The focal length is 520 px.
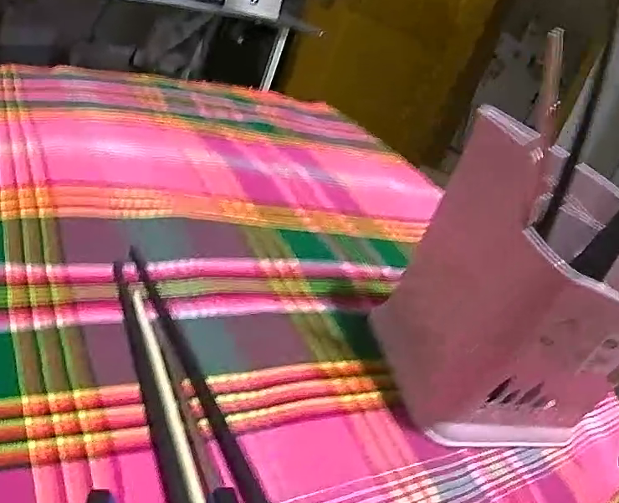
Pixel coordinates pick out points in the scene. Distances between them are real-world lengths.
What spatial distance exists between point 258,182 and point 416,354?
0.185 m

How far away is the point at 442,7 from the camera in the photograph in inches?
66.47

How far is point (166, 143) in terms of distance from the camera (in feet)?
1.244

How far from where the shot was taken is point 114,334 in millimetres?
207

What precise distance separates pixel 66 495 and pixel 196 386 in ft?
0.238

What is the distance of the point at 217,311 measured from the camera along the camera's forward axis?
0.806ft

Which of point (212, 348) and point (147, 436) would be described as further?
point (212, 348)

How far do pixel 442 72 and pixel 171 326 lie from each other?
1.932 meters

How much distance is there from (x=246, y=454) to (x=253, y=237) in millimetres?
153

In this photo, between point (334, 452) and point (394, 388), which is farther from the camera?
point (394, 388)

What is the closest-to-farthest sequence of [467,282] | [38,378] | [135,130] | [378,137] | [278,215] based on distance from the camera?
[38,378] → [467,282] → [278,215] → [135,130] → [378,137]

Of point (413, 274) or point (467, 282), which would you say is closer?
point (467, 282)

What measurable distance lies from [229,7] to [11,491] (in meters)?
1.268

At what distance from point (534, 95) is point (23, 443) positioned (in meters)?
4.345

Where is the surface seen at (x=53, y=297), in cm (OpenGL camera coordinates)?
(-11.3, -1.8, -20.9)

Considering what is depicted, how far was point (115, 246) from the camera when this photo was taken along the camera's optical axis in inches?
9.96

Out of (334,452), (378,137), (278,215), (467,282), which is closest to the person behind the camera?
(334,452)

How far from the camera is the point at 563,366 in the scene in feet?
0.775

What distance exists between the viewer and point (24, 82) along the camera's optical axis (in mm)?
411

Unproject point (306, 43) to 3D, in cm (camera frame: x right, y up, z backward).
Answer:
(2.7, 62.9, -148.5)

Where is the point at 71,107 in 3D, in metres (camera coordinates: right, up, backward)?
(-0.187, 0.129, -0.389)

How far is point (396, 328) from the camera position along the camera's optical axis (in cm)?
28.4

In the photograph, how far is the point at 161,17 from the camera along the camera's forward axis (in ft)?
4.576
